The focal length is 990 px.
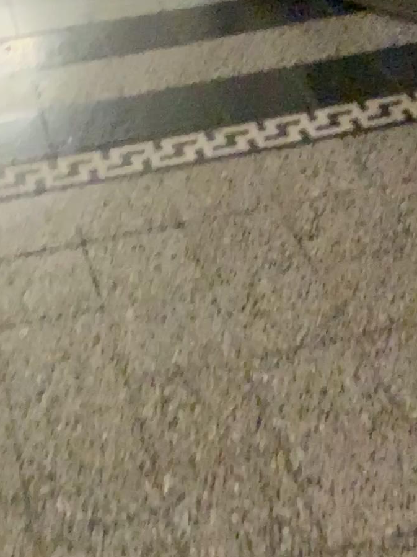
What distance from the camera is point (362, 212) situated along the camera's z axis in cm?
199

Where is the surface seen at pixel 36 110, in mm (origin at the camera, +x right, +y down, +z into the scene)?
(-405, -396, 2322)

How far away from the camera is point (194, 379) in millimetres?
1638

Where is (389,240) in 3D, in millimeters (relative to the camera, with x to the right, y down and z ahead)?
(341, -71, 1917)

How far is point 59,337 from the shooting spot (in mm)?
1720

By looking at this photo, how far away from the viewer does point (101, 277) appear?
1.84 meters

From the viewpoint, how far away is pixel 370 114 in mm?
2274

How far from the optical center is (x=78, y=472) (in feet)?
4.90

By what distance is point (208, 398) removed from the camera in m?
1.61

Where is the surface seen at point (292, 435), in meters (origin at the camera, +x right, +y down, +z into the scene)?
(0.13, 0.24, 1.54)

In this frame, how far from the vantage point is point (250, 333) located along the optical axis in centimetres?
172

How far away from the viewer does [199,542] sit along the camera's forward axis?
54.9 inches
